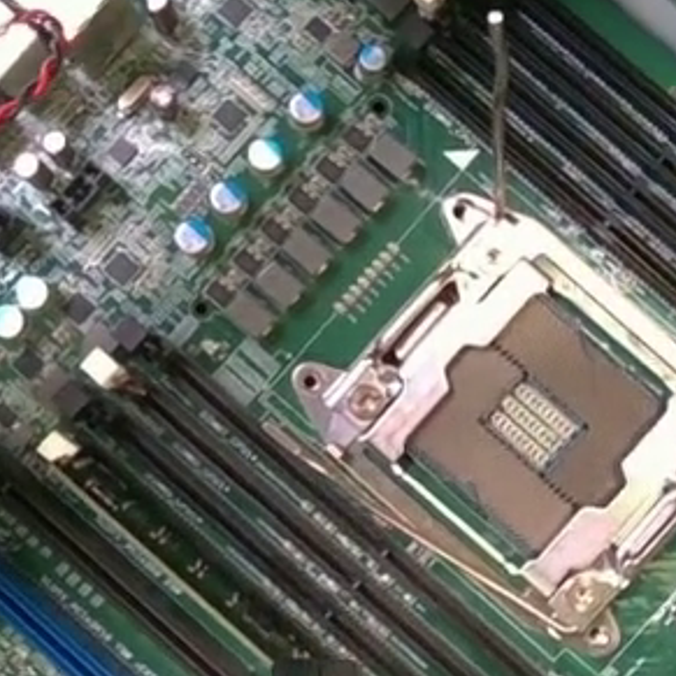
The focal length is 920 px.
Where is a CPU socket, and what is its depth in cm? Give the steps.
Location: (526, 423)
Opposite edges: (402, 314), (663, 545)
Size in pixels = sqrt((663 - 402)**2 + (545 - 314)**2) = 349 px
Actual size ~ 8.3 cm
Distance = focal length * actual size / size in pixels = 920 * 8.3 / 349 = 21.9 cm
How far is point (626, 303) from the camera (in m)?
0.22
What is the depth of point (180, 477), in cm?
22.4
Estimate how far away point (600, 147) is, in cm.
22.0
